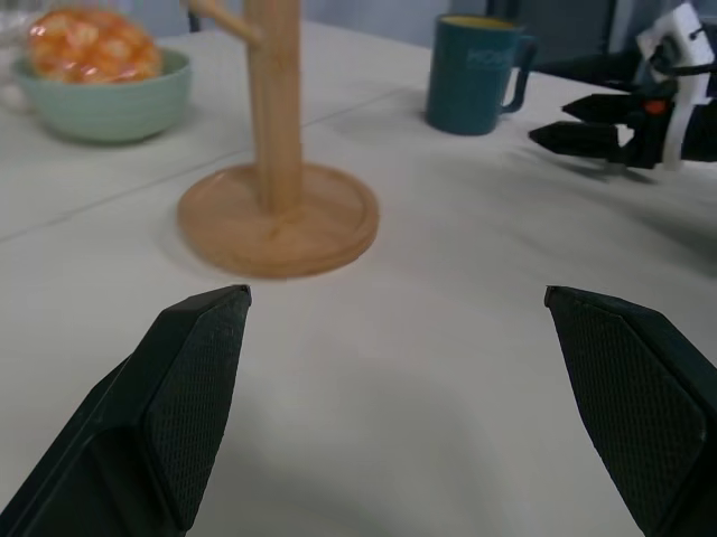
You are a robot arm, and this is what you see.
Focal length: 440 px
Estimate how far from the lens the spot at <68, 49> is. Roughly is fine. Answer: It's about 36 centimeters away.
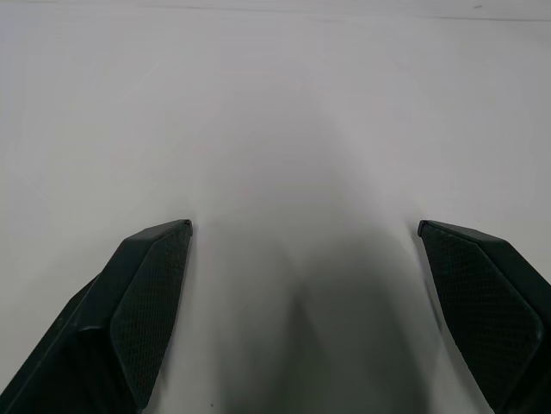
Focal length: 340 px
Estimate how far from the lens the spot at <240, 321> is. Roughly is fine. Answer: It's about 9 centimeters away.
